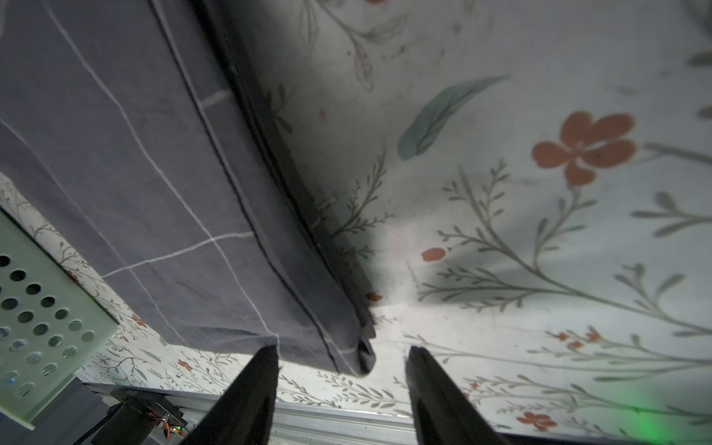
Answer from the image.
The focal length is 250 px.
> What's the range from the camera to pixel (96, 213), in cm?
About 12.2 cm from the camera.
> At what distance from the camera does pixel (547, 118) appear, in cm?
Pixel (547, 118) sits about 6.6 cm away.
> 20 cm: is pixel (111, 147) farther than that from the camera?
no
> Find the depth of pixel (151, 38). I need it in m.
Pixel (151, 38) sits about 0.066 m away.
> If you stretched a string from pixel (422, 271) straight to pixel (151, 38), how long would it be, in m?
0.113 m
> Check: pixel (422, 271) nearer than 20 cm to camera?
yes
